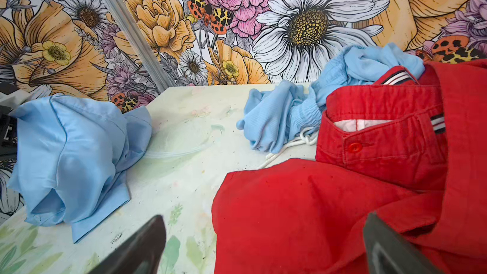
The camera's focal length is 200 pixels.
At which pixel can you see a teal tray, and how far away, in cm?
Not in view.
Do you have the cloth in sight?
Yes.
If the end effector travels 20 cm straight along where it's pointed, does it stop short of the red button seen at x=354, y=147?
No.
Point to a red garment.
x=324, y=216
